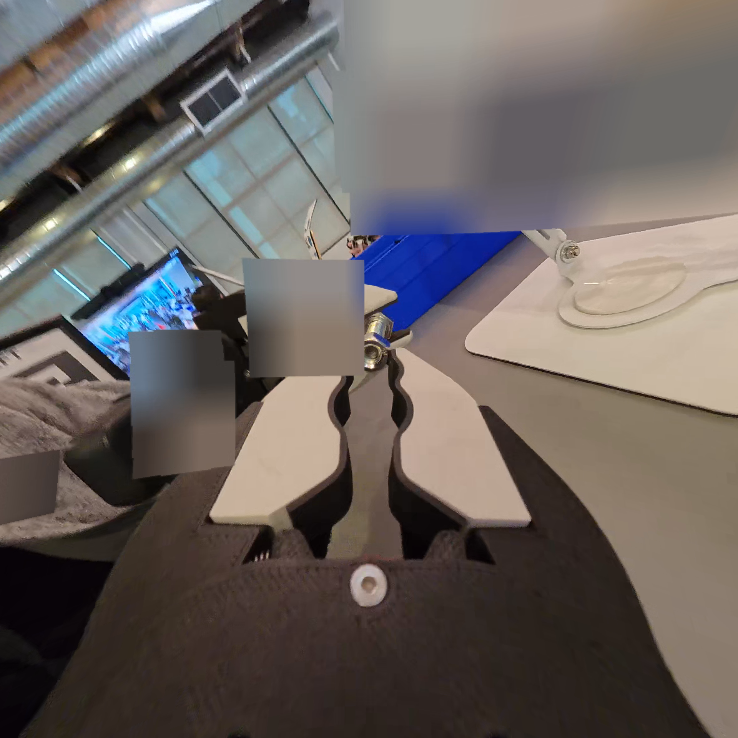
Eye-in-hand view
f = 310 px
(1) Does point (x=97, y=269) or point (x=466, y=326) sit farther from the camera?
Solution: point (x=97, y=269)
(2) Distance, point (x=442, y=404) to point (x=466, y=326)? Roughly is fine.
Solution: roughly 0.3 m
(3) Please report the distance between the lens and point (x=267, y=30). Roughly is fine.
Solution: roughly 3.7 m
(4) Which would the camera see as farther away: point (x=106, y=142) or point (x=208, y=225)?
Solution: point (x=208, y=225)
